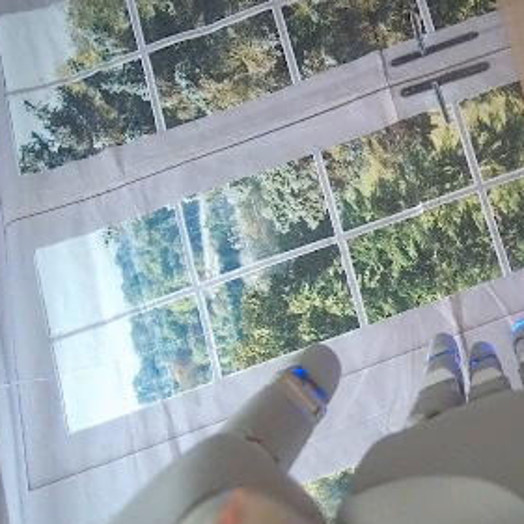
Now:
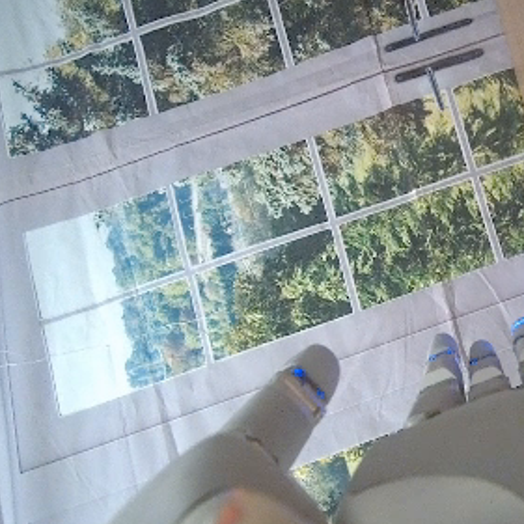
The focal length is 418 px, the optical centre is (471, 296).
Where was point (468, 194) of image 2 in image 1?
[475, 207]
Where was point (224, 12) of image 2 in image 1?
[231, 29]
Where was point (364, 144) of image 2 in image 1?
[371, 159]
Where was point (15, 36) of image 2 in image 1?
[27, 55]
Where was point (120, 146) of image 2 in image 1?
[128, 163]
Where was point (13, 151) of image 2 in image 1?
[24, 170]
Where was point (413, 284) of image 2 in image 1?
[420, 298]
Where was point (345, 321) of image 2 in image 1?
[352, 336]
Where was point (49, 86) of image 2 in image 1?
[59, 105]
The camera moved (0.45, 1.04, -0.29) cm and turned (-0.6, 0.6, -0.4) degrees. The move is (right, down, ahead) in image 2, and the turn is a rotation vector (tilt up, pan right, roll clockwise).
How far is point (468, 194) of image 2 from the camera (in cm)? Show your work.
In image 1: (475, 207)
Lens distortion: small, but non-square pixels can throw off triangulation
Estimated depth ≈ 55.6 cm
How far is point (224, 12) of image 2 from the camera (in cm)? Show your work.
In image 1: (231, 29)
Lens distortion: small, but non-square pixels can throw off triangulation
Estimated depth ≈ 58.6 cm
